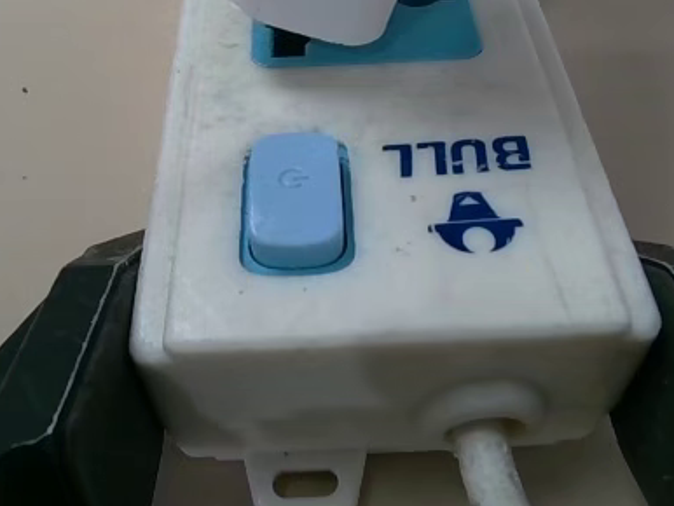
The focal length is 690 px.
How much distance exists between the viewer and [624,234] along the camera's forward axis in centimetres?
7.6

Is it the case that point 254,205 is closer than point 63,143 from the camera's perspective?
Yes

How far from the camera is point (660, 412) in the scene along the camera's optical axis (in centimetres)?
7.6

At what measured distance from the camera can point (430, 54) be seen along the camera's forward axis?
9.2 cm

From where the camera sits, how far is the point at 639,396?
8.0 centimetres

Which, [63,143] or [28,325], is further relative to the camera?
[63,143]

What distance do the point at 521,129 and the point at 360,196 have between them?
0.073 feet

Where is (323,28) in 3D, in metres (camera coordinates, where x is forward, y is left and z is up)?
(0.082, 0.002, 0.027)

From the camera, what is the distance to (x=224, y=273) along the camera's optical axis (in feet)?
0.241

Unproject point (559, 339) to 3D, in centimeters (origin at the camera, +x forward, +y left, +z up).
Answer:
(7.0, -2.2, -0.9)

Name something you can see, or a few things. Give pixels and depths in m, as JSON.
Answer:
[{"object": "long white plastic power strip", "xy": [383, 170], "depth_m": 0.081}]

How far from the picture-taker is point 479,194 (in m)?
0.079

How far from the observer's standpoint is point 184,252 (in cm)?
7.5

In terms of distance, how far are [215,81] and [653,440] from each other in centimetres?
6.8

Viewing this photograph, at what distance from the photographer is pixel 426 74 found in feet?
0.295

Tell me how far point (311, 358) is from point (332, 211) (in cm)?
1.6

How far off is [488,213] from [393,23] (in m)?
0.034

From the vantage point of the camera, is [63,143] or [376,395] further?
[63,143]
